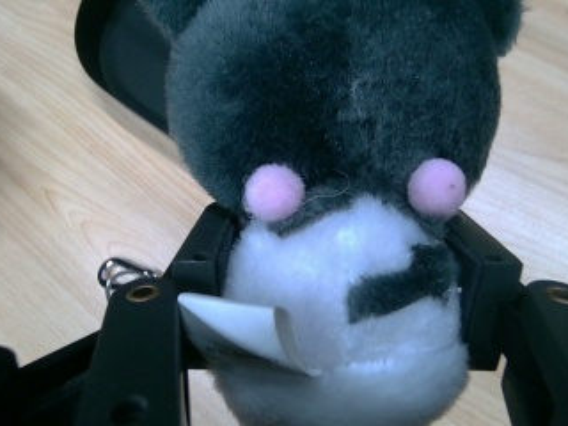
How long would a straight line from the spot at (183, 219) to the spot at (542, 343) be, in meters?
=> around 0.25 meters
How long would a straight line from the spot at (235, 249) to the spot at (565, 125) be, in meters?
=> around 0.26 meters
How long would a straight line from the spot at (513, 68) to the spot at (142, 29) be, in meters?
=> around 0.29 meters
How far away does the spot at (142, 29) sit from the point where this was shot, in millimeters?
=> around 328 millimeters
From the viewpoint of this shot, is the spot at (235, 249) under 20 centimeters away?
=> yes
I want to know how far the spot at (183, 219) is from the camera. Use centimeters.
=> around 28 centimeters
